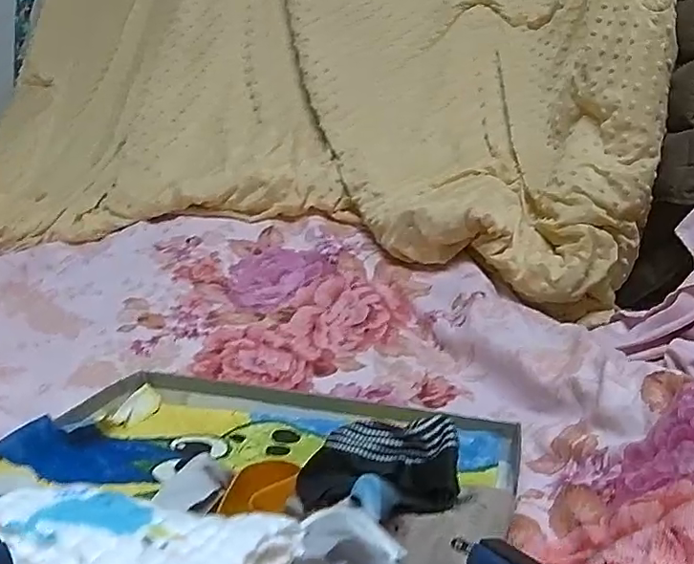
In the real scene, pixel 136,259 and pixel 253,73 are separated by 39.2 cm, point to point.
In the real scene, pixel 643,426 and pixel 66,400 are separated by 48.5 cm, point to point.
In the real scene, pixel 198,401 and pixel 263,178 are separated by 40.2 cm, point to point.
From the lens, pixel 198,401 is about 62.7 cm away.
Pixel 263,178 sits 94.3 cm from the camera.
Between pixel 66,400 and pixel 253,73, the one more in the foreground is pixel 66,400.
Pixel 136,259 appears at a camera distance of 86.8 cm.
